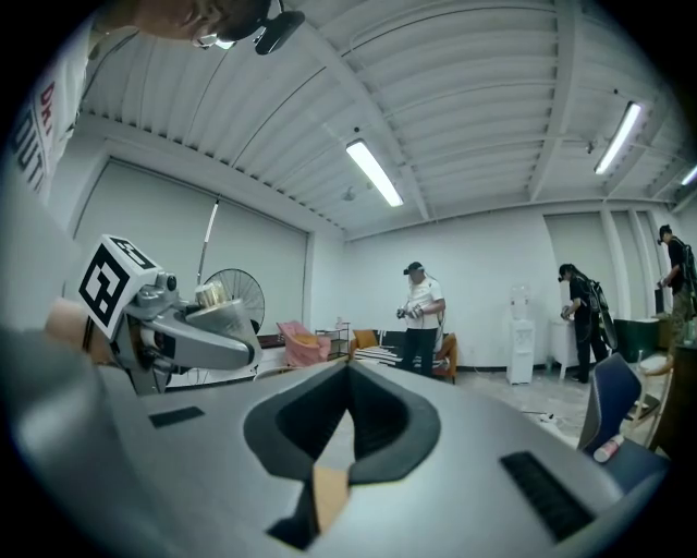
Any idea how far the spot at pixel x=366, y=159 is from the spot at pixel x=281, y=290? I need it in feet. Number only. 7.6
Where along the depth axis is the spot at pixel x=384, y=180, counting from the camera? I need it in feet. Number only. 5.6
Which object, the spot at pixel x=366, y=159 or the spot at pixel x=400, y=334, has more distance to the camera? spot at pixel x=400, y=334
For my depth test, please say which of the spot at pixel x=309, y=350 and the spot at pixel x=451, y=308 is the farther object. spot at pixel x=451, y=308
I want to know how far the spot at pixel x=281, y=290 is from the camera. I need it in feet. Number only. 8.8
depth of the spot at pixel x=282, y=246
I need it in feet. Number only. 9.1
